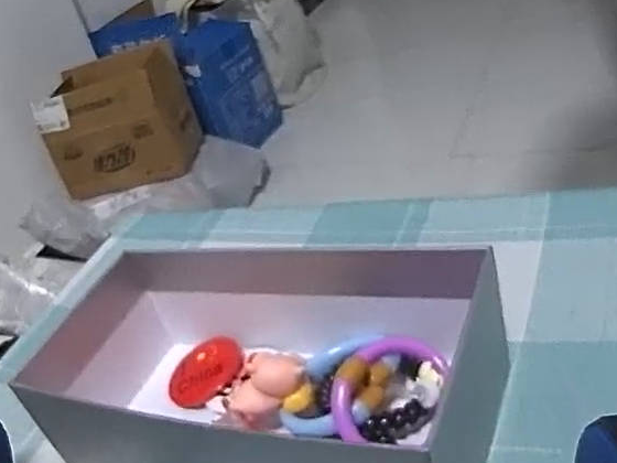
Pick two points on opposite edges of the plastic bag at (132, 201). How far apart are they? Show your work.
True span ≈ 49.4 cm
Opposite edges: (30, 235), (264, 159)
Apparent span = √((264 - 30)² + (235 - 159)²) = 246 px
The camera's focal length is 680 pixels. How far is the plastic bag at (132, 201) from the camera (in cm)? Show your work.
Distance from the camera = focal length · true span / apparent span = 680 · 49.4 / 246 = 136.6 cm
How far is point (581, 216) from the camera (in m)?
0.341
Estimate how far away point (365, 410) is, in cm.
24.5
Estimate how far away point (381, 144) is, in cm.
141.2
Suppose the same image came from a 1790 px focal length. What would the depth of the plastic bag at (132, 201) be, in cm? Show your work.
Distance from the camera = focal length · true span / apparent span = 1790 · 49.4 / 246 = 359.5 cm
